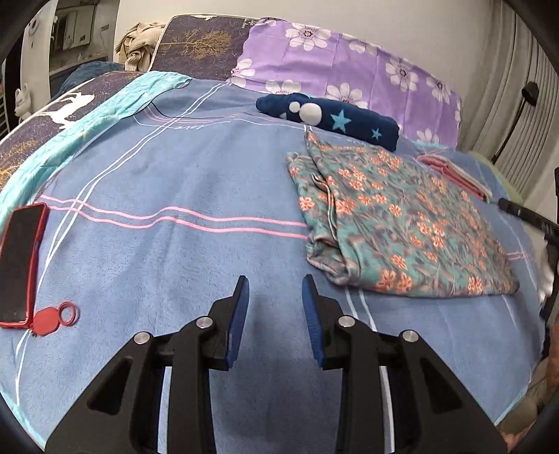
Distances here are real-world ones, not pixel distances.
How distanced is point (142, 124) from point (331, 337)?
507mm

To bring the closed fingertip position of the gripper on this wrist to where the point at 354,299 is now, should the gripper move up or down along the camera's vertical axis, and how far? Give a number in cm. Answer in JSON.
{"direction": "down", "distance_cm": 2.2}

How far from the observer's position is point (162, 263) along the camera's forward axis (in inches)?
5.79

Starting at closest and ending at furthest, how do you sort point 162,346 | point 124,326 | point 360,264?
point 162,346
point 124,326
point 360,264

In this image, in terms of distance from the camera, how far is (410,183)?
29.5 centimetres

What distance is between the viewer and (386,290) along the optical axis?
0.498 ft

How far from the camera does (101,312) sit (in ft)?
0.349

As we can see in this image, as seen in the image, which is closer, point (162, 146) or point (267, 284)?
point (267, 284)

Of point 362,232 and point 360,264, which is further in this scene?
point 362,232

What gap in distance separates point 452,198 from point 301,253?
0.365 meters

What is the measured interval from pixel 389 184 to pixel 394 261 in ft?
0.506

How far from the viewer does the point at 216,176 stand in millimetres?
241

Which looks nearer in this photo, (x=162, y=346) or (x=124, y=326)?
(x=162, y=346)

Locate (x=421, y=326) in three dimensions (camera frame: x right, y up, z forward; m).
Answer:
(0.126, -0.087, 0.143)

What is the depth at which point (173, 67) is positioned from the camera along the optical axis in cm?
81.5

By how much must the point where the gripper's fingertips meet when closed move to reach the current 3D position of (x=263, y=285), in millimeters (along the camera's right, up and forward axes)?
(-10, -7, 21)

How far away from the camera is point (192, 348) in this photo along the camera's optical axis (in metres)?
0.061

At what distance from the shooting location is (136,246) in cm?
15.8

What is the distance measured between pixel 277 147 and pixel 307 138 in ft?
0.205

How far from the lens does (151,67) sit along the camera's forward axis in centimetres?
79.1

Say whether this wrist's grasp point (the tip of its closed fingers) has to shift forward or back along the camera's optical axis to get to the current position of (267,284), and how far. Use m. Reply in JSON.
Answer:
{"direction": "forward", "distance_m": 0.022}

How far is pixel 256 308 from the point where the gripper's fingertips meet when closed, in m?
0.026

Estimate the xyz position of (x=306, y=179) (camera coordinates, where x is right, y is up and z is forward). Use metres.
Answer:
(0.032, 0.053, 0.235)

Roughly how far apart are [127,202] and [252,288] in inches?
7.09

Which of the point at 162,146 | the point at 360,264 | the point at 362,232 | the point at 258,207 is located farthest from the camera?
the point at 162,146

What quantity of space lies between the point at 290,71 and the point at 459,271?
1096 mm

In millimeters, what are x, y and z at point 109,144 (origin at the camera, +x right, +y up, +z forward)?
(-304, 150, 280)
